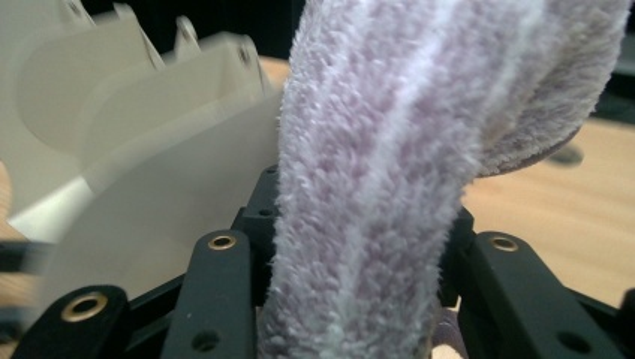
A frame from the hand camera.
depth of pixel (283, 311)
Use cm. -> 6.9 cm.
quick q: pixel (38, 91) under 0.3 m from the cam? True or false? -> True.
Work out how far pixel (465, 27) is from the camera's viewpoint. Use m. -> 0.058 m.
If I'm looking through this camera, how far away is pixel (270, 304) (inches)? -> 2.8 in.
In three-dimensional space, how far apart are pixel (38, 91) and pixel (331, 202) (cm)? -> 24.9 cm.
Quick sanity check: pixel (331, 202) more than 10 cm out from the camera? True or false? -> False.
